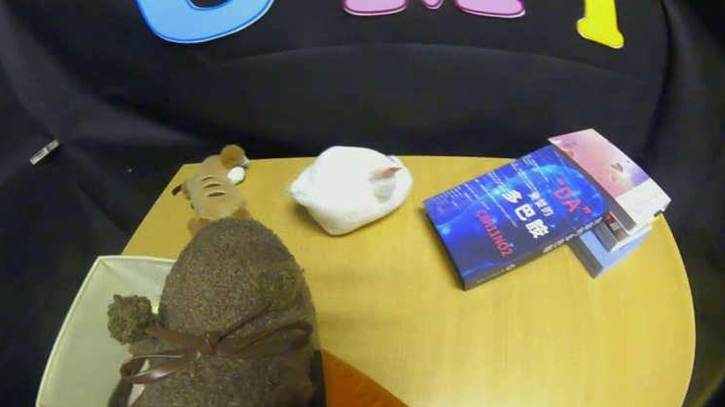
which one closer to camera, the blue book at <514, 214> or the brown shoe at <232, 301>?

The brown shoe

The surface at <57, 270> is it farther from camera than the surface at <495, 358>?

Yes

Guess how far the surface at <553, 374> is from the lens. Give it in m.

0.315 meters

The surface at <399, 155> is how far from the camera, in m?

0.752 meters

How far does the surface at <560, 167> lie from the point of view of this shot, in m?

0.473 meters

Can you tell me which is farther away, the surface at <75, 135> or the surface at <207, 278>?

The surface at <75, 135>

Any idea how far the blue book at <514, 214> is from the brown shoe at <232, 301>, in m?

0.437 meters

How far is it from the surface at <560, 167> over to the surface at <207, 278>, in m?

0.548 meters

